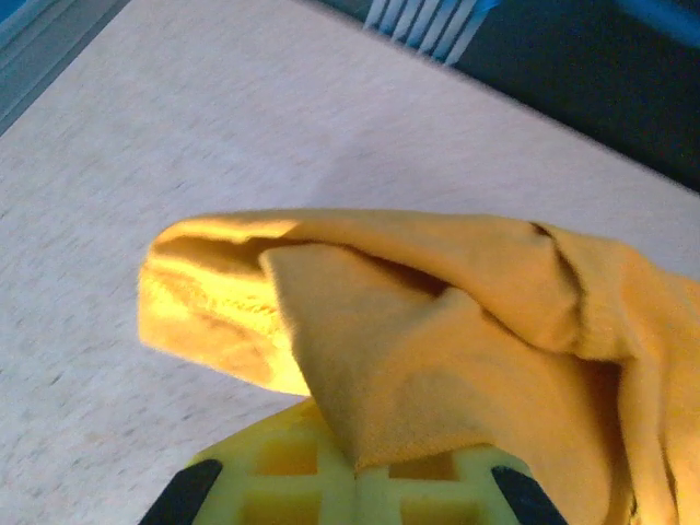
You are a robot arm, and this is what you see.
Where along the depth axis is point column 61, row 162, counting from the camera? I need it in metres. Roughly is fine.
0.33 metres.
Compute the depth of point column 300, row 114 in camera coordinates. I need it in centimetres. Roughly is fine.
It's about 43 centimetres away.
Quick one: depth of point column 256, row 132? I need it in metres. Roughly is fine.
I'd estimate 0.40 metres.
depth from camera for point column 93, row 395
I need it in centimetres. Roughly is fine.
I'd say 28 centimetres.
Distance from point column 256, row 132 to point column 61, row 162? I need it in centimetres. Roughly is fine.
Straight line: 16 centimetres.
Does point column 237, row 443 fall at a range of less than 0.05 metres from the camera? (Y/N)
N
